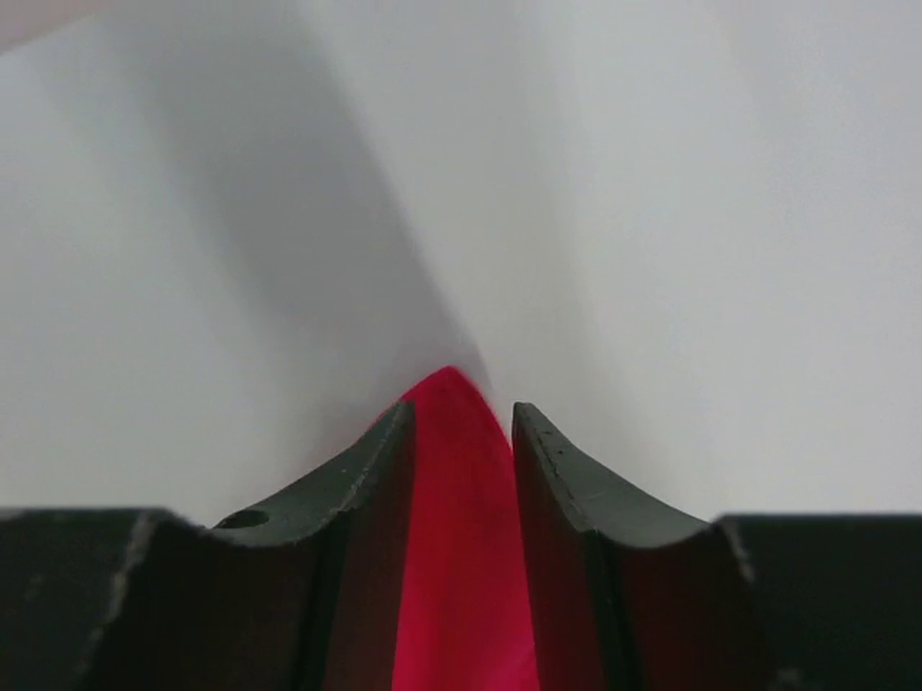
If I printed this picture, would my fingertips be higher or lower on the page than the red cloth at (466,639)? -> The fingertips are higher in the picture.
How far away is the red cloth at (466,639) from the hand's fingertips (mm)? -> Estimated at 73 millimeters.
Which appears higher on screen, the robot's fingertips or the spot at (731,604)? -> The robot's fingertips are higher in the 2D image.
